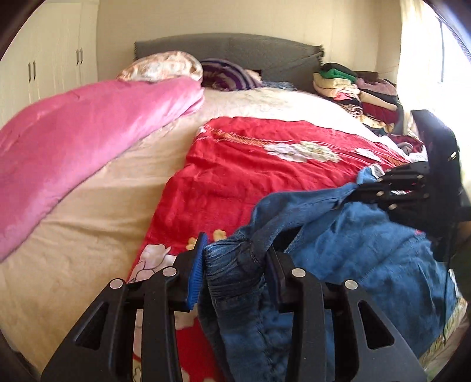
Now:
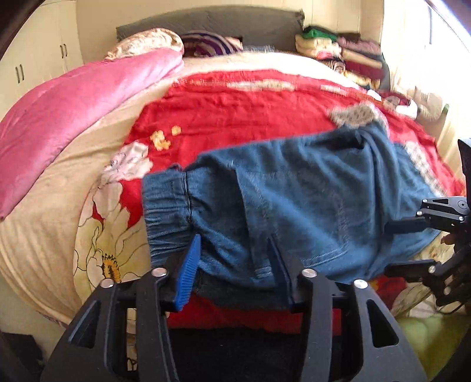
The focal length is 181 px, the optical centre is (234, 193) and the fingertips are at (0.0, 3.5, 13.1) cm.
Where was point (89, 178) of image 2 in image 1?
[101, 280]
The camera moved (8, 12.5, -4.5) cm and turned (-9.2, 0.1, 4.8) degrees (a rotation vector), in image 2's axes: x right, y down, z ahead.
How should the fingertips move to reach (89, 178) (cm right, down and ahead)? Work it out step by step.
Match in image 1: (101, 280)
Lens distortion: too large to triangulate
Depth ≈ 22.8 cm
Right of the camera ≈ -24.1 cm
Down from the camera ≈ -2.6 cm
Offset = (right, down, depth) − fingertips = (-24.1, -2.6, 22.8) − (0.0, 3.5, 13.1) = (-24.1, -6.1, 9.7) cm
Between the fingers? no
